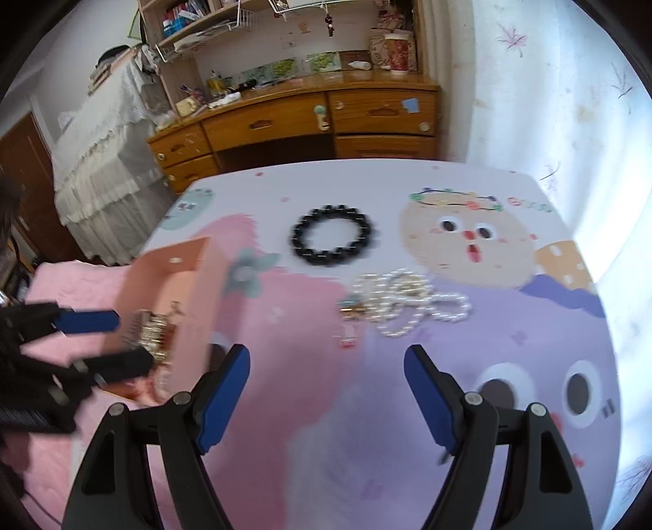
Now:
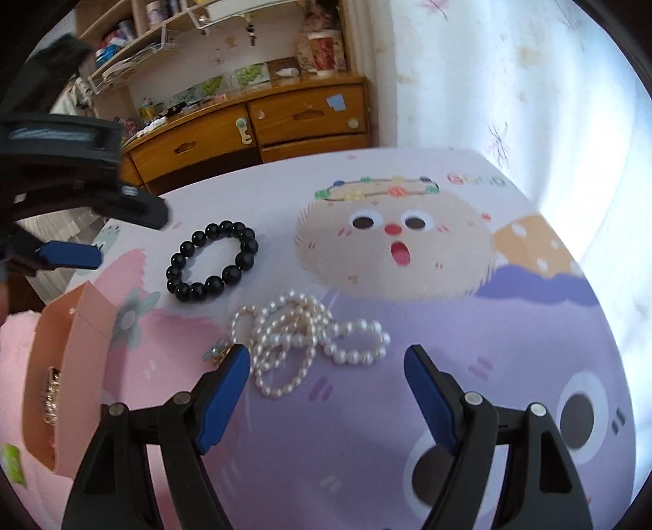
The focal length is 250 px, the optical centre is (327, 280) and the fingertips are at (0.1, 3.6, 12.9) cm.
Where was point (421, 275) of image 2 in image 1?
[487, 271]
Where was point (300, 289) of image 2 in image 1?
[408, 267]
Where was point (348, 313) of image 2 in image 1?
[441, 288]
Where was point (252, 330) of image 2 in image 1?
[374, 291]
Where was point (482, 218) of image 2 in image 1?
[530, 237]
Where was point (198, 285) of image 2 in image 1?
[325, 252]
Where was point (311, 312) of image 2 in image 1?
[420, 282]
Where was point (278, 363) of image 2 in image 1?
[397, 314]
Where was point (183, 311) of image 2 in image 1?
[308, 271]
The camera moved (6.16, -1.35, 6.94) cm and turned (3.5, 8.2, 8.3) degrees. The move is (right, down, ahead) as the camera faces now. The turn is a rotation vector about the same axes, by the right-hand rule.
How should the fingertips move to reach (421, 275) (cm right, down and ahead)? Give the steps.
Same point in image 1: (487, 271)
Lens distortion: too large to triangulate
Depth ~ 16.8 cm
Right of the camera ~ 6.7 cm
Down from the camera ~ -0.4 cm
Offset = (right, down, depth) - fingertips = (6.7, -0.4, 16.8) - (0.1, 3.6, 12.9) = (6.6, -4.0, 3.9) cm
Would the fingertips close on that exact spot? no
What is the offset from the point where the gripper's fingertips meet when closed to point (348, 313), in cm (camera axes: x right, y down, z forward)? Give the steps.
Same point in image 1: (441, 288)
Lens distortion: too large to triangulate
Depth ~ 15.8 cm
Right of the camera = (x - centre x) * depth / focal length = (348 - 327) * 15.8 / 250 = 1.3 cm
Down from the camera = (y - centre y) * depth / focal length = (313 - 280) * 15.8 / 250 = 2.1 cm
Offset = (right, down, depth) - fingertips = (1.3, 2.1, 15.8) - (0.1, 3.6, 12.9) = (1.2, -1.5, 2.9) cm
Would the fingertips close on that exact spot? no
